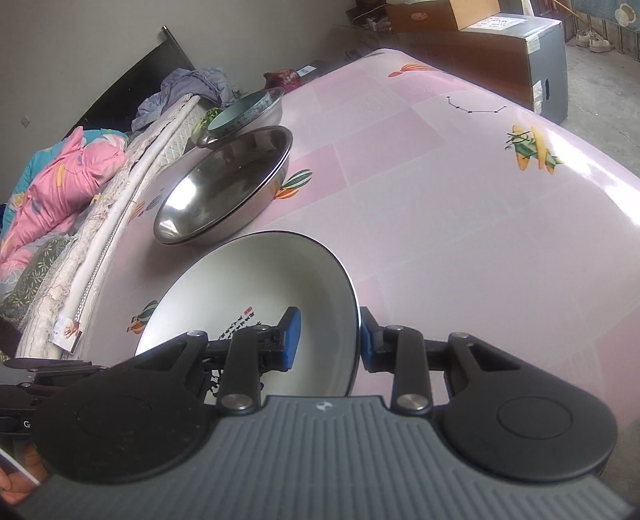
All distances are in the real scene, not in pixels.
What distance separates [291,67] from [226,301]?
1936 mm

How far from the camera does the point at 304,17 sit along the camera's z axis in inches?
58.46

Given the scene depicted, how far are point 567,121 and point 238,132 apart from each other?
1211mm

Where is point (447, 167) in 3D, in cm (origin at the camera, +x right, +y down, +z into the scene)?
(10.3, -6.5, 22.7)

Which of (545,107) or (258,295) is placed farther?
(545,107)

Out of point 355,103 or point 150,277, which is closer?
point 150,277

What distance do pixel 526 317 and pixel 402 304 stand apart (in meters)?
0.075

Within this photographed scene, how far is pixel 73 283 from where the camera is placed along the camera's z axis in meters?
0.429

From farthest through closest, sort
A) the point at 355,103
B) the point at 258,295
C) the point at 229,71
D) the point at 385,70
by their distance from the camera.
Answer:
1. the point at 229,71
2. the point at 385,70
3. the point at 355,103
4. the point at 258,295

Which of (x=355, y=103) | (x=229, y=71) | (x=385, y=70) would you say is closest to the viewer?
(x=355, y=103)

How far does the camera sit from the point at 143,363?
6.7cm

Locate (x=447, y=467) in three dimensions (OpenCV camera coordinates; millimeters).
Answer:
(21, 37, 37)

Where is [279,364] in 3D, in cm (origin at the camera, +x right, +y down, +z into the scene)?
(-1.5, 4.0, 9.5)

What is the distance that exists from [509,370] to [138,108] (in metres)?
1.945

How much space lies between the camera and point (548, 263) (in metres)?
0.141

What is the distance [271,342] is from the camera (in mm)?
98

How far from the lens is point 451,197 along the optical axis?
207mm

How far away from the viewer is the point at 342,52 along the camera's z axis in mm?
1671

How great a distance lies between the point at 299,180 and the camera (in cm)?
30.9

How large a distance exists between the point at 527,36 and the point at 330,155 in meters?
0.775

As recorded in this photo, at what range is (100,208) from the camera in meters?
0.584

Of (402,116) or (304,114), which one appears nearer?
(402,116)

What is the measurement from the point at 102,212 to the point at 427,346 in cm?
76.1
